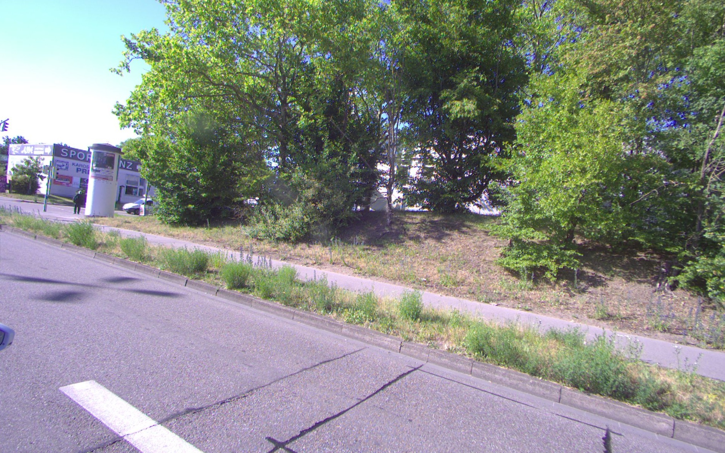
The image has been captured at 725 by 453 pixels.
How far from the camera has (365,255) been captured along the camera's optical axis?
12.2 m

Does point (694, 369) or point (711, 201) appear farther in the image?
point (711, 201)

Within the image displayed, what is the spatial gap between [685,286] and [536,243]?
4.35 m

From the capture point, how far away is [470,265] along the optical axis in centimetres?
1087

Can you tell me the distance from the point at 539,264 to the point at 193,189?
1446 centimetres

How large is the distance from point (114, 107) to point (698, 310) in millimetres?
29278

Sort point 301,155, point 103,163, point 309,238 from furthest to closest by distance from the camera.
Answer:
point 103,163, point 301,155, point 309,238

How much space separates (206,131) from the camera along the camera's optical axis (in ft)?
53.5

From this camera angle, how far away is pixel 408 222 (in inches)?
580

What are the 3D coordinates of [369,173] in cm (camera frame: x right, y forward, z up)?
(24, 1640, 266)

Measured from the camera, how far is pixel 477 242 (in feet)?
40.4

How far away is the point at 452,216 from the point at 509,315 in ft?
25.3

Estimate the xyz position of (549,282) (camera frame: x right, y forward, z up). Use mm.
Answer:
(4812, 9683, -1149)

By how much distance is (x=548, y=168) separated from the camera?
29.9 ft

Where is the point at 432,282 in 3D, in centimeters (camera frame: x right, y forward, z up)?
(185, 1002, -118)

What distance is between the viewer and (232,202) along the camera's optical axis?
17.6 metres

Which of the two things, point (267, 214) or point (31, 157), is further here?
point (31, 157)

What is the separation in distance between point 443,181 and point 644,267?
27.8 feet

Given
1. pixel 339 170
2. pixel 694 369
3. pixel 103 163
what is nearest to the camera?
pixel 694 369

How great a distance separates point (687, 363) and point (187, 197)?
17520 mm

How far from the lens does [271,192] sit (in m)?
17.7

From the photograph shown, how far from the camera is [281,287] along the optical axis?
22.7 feet
